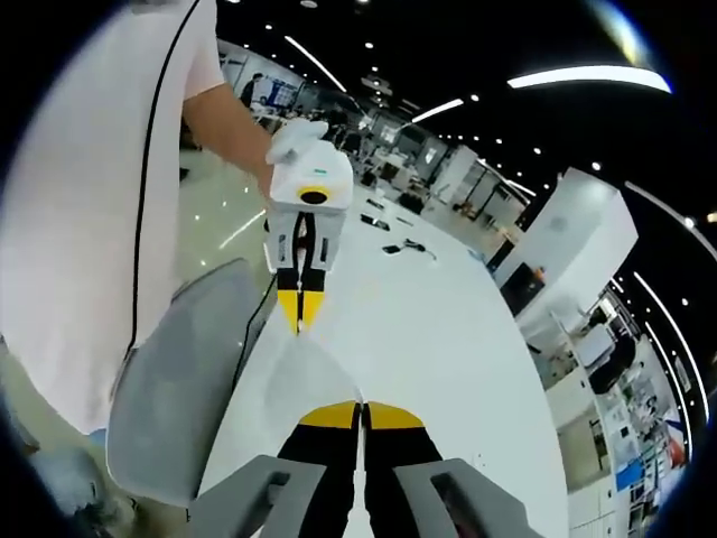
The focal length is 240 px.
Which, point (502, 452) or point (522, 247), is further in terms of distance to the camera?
point (522, 247)

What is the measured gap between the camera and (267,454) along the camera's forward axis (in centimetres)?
29.6

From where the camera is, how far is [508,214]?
471.2 cm

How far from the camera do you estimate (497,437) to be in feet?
1.650

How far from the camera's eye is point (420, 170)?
5.283m

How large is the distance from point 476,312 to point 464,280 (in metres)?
0.250

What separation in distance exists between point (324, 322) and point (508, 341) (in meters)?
0.889

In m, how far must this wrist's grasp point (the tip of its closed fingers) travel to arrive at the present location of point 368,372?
0.414

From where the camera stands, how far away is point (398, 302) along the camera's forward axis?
0.774 m

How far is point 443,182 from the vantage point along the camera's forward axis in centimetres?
524.8

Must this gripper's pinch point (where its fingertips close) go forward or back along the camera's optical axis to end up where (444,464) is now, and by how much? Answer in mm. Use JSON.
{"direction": "back", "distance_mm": 76}

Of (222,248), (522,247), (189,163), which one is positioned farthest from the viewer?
(189,163)

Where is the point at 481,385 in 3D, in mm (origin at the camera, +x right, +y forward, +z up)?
(392, 645, -315)

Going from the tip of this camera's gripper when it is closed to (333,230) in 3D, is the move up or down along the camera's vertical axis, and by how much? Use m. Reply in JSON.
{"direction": "up", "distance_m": 0.114}

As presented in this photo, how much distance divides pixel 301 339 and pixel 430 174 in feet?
19.368

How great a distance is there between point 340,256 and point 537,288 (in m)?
2.376

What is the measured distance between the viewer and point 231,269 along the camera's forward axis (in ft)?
1.301

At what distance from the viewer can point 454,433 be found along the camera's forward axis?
0.474 metres

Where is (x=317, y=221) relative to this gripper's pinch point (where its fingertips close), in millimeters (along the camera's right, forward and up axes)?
(-54, 106, 123)

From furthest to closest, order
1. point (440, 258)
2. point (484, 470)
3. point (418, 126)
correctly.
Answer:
point (418, 126)
point (440, 258)
point (484, 470)

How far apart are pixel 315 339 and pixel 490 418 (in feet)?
1.849

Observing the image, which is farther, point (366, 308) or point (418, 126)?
point (418, 126)

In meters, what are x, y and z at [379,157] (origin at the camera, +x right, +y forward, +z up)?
(0.459, 4.892, 3.013)

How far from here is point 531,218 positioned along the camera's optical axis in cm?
273.2

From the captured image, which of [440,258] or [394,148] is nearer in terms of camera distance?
[440,258]

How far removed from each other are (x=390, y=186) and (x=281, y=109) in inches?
127.79

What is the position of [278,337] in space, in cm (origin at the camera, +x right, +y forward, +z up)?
(-17.3, 47.9, -10.8)
